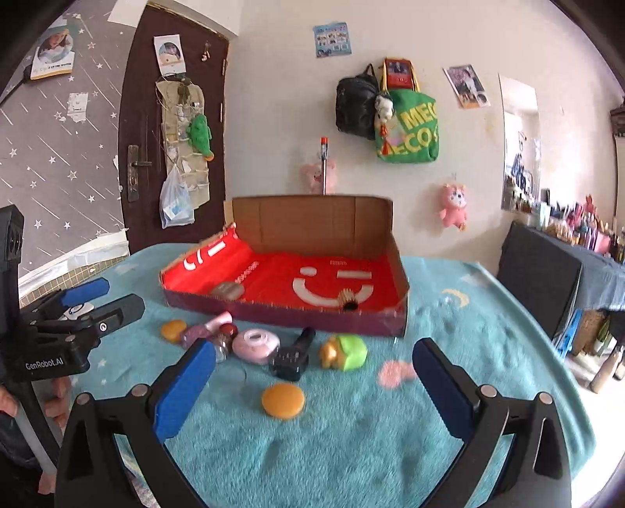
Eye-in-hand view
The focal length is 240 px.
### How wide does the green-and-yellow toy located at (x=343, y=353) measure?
Approximately 2.0 in.

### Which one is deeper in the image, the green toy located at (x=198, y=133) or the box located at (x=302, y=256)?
The green toy.

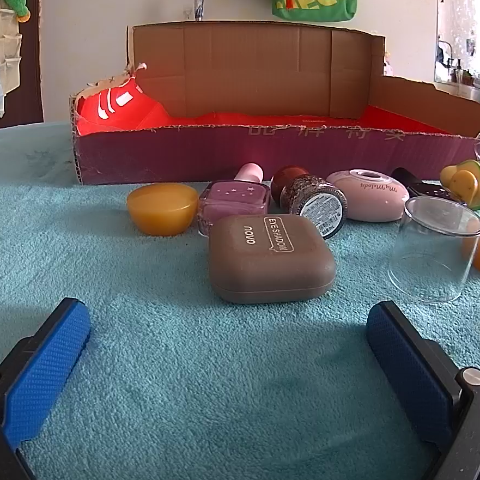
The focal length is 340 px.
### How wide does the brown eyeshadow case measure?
Approximately 1.8 in.

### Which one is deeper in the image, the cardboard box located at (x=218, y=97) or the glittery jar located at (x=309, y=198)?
The cardboard box.

